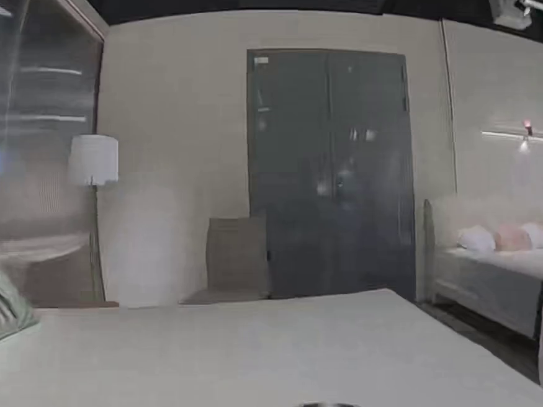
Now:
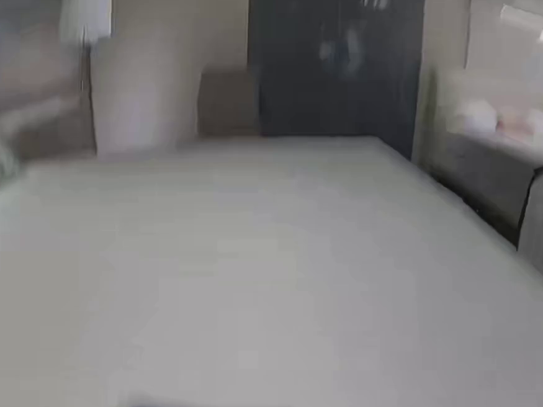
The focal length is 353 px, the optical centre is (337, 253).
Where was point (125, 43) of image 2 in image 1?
[132, 187]
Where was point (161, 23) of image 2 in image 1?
[165, 168]
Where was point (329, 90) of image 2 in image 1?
[330, 230]
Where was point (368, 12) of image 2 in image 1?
[357, 147]
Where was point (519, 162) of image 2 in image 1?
[523, 276]
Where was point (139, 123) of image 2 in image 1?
[147, 267]
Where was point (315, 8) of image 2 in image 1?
[310, 151]
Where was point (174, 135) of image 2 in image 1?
[181, 280]
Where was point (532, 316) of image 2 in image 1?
out of view
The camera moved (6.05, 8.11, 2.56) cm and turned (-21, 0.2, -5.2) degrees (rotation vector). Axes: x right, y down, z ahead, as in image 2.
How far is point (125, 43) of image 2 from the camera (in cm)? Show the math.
Same point in image 1: (132, 187)
Lens distortion: too large to triangulate
Depth ≈ 217.3 cm
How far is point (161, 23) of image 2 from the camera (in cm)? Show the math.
Same point in image 1: (165, 168)
Lens distortion: too large to triangulate
Depth ≈ 217.5 cm
